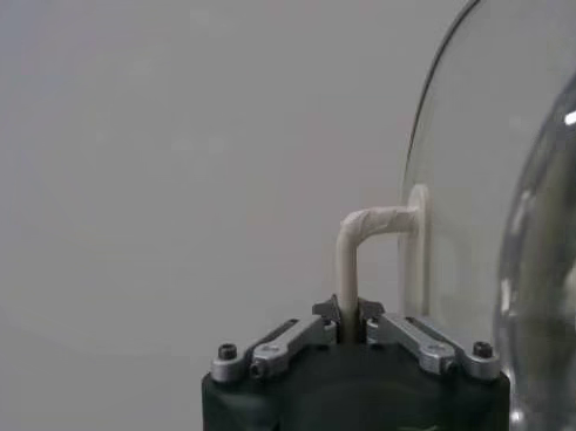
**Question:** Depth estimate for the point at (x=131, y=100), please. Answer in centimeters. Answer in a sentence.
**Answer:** That's 57.0 centimetres.

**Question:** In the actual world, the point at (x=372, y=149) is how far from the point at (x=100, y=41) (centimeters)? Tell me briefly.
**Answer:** approx 42.1 centimetres

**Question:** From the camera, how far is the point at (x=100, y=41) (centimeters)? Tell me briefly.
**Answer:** About 57.9 centimetres from the camera.

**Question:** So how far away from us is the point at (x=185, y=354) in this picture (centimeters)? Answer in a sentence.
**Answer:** I'd say 51.8 centimetres.

